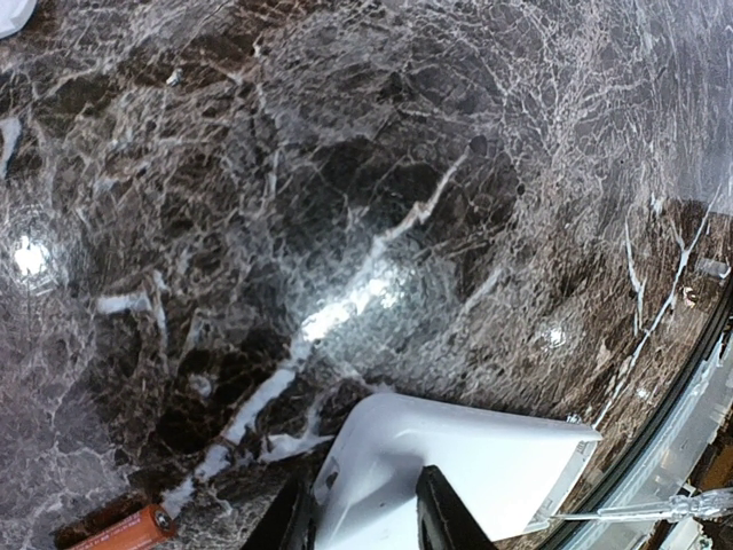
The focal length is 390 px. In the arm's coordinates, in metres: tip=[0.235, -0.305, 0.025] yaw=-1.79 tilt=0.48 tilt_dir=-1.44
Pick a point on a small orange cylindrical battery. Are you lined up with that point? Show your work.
Small orange cylindrical battery: at (146, 527)
Going straight down, the gripper lands at: (366, 484)
Offset right in the image ≈ -0.058 m
Offset up in the image ≈ -0.002 m
Image right, in the arm's axes = (cos(yaw), sin(yaw)) = (cos(-1.79), sin(-1.79)) = (-0.217, -0.976)
Image up, in the arm's axes = (-sin(yaw), cos(yaw)) = (0.976, -0.217)
Move = offset right * image right + offset up * image up = -0.058 * (-0.217, -0.976) + (-0.002) * (0.976, -0.217) = (0.011, 0.057) m
Goal = tip + move = (0.235, -0.305) + (0.011, 0.057) = (0.246, -0.248) m
Length of the move = sqrt(0.011^2 + 0.057^2) = 0.058 m
Lined up (within 0.02 m)? 0.058 >= 0.02, so no
